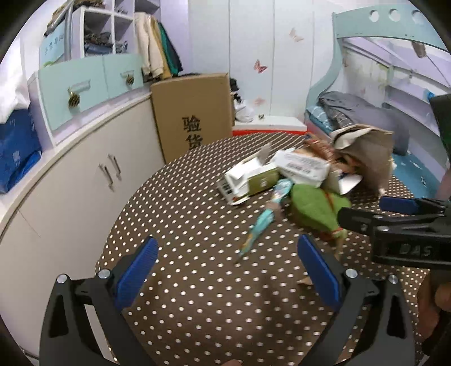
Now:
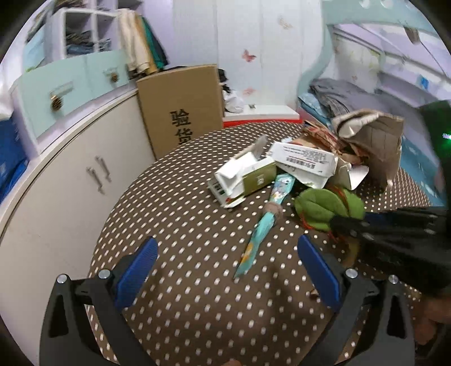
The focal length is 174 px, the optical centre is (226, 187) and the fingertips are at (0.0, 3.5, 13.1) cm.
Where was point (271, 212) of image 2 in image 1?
[270, 209]
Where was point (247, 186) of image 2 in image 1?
[252, 187]
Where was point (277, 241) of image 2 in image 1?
[275, 235]
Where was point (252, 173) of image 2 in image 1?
[257, 176]
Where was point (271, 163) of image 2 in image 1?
[274, 168]
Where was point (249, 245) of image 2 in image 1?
[251, 235]
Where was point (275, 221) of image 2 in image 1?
[273, 218]
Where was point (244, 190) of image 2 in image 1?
[249, 190]
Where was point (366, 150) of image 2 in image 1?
[359, 161]
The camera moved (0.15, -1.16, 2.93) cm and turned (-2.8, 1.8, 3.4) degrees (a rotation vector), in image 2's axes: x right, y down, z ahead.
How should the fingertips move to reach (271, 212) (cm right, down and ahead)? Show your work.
Match in image 1: (270, 209)
Lens distortion: small
Without the rotation = (270, 209) rotated by (2.8, -1.8, -3.4) degrees = (265, 198)
Parallax in y = 198 - 212 = -14 px
Pixels from centre = 198 - 187 = 11 px
Depth = (focal length · move down - pixels from centre · move ahead) / parallax = (174 · (-1.16) - 11 · 2.93) / (-14) = (-201.84 - 32.23) / (-14) = -234.07 / (-14) = 16.7 cm
Right of the camera = (x - centre x) · depth / focal length = (271 - 226) · 16.7 / 174 = 4.3 cm
Down from the camera = (y - centre y) · depth / focal length = (212 - 187) · 16.7 / 174 = 2.4 cm
Offset = (right, down, depth) - fingertips = (4.3, 2.4, 16.7) - (0.0, 3.5, 13.1) = (4.3, -1.1, 3.6) cm
Is that point where the fingertips would close? no
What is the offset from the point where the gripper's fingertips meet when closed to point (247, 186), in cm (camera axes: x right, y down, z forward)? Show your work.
Match in image 1: (252, 187)
Lens distortion: small
Without the rotation = (252, 187) rotated by (2.8, -1.8, -3.4) degrees = (246, 177)
Parallax in y = 177 - 186 = -9 px, too small to triangulate
Depth ≈ 19.8 cm
Right of the camera = (x - centre x) · depth / focal length = (247 - 226) · 19.8 / 174 = 2.4 cm
Down from the camera = (y - centre y) · depth / focal length = (186 - 187) · 19.8 / 174 = -0.1 cm
Offset = (right, down, depth) - fingertips = (2.4, -0.1, 19.8) - (0.0, 3.5, 13.1) = (2.4, -3.6, 6.7) cm
Is that point where the fingertips would close? no
